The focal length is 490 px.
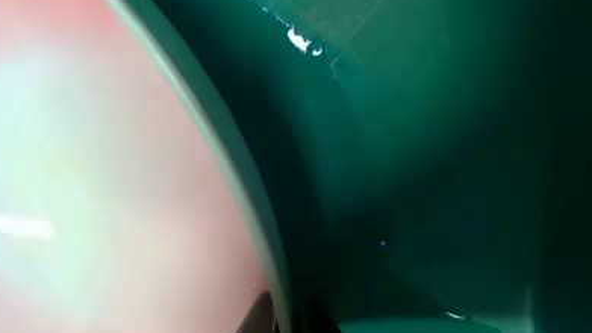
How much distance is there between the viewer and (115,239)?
0.340 feet

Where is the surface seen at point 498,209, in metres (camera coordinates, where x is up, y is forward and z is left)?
(-0.007, 0.081, -0.033)

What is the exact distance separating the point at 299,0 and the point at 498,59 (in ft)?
0.102

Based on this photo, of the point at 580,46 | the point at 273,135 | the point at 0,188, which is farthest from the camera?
the point at 0,188

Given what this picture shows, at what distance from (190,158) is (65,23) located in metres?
0.033

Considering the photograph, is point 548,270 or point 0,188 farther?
point 0,188

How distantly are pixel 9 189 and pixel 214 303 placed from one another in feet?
0.173

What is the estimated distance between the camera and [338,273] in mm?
96

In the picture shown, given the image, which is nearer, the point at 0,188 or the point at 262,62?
the point at 262,62

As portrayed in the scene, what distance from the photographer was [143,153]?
0.093m

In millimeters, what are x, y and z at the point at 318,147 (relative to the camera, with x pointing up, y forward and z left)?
(3, 86, -4)

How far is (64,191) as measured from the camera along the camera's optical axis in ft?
0.338

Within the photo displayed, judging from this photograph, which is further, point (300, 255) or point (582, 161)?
point (300, 255)

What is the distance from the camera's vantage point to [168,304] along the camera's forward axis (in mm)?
107

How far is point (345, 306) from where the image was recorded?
0.324ft

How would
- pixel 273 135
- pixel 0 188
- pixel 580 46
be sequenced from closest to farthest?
pixel 580 46 → pixel 273 135 → pixel 0 188

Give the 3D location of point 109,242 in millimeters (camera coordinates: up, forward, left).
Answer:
(-16, 105, 40)

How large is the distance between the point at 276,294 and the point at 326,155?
26mm

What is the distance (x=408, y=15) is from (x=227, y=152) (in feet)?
0.123

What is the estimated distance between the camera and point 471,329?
0.092 metres

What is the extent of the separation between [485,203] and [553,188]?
0.034 feet

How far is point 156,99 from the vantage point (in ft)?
0.285

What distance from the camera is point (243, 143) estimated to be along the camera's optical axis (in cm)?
8.9
